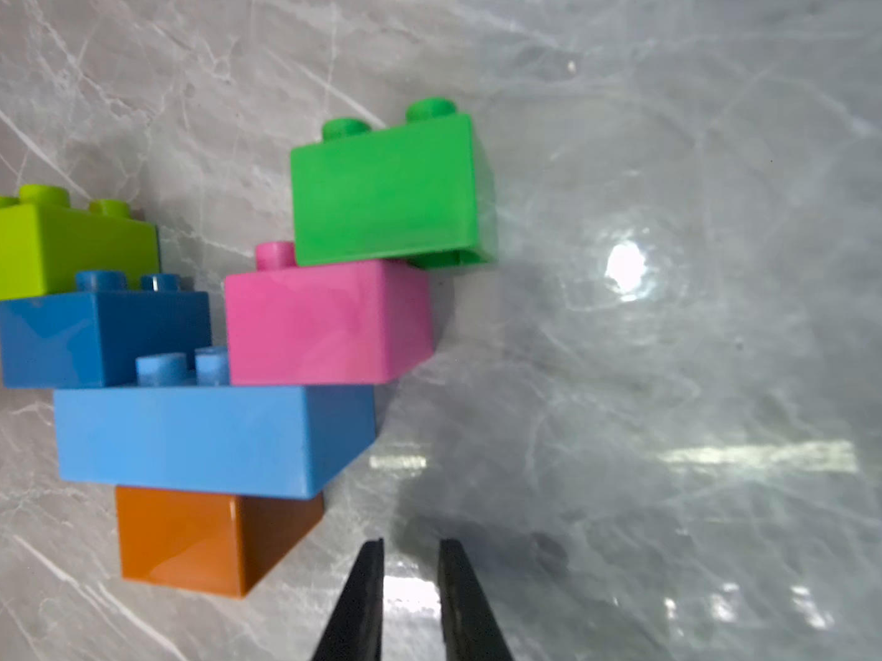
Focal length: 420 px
the orange brick at x=198, y=541 sideways correction = Left: 4.3 cm
lateral correction for the lime green brick at x=20, y=248 = Left: 8.8 cm
remaining fingertip advance to the lime green brick at x=20, y=248 = 2.7 cm
jaw tip to the pink brick at x=335, y=323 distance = 5.7 cm
